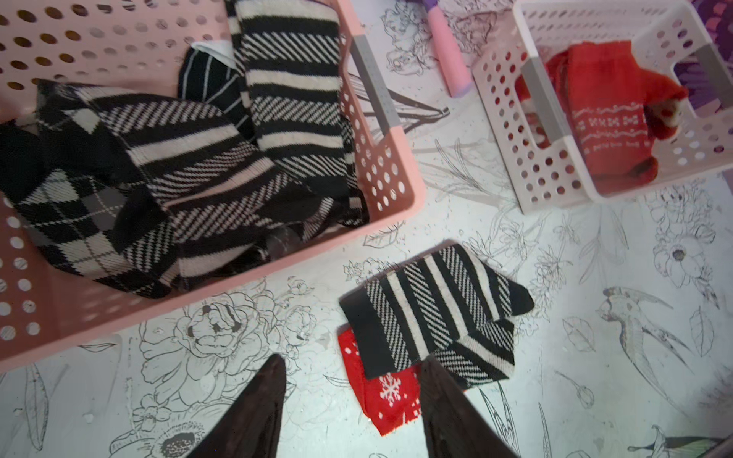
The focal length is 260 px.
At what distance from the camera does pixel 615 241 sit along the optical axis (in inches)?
13.02

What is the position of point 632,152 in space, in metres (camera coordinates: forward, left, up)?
(0.266, -0.288, 0.070)

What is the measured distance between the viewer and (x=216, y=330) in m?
0.216

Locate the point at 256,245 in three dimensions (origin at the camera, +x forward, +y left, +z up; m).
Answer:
(0.169, 0.064, -0.013)

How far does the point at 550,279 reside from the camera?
298mm

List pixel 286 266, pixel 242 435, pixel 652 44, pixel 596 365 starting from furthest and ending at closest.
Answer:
pixel 652 44 > pixel 596 365 > pixel 286 266 > pixel 242 435

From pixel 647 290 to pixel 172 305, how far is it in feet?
1.667

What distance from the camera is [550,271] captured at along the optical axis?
300mm

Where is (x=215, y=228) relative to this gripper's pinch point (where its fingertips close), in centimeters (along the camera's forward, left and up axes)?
(6.4, 8.6, 4.8)

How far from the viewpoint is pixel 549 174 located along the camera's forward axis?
263 mm

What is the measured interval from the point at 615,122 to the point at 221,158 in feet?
1.239

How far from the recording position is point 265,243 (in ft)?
0.559

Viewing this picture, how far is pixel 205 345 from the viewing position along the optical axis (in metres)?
0.212

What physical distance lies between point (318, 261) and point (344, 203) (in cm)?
5.9

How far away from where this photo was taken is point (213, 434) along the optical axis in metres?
0.061

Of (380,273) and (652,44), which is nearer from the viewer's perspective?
(380,273)

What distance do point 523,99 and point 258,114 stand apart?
267mm

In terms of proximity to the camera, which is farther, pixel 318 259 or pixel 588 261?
pixel 588 261

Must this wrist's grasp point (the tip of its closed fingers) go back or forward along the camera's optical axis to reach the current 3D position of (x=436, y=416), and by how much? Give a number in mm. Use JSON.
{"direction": "back", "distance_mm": 19}

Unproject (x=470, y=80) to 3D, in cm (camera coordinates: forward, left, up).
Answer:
(30.2, -13.7, 15.9)

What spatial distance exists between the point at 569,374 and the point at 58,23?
533 mm

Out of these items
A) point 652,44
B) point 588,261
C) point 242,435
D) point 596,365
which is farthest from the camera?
point 652,44

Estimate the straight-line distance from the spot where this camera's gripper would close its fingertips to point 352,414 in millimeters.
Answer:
167

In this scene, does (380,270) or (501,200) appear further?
(501,200)

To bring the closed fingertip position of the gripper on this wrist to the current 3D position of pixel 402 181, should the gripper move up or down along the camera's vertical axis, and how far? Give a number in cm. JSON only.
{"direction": "up", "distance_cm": 8.2}

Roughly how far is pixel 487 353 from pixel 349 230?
0.168m

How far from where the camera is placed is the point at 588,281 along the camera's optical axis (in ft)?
1.012
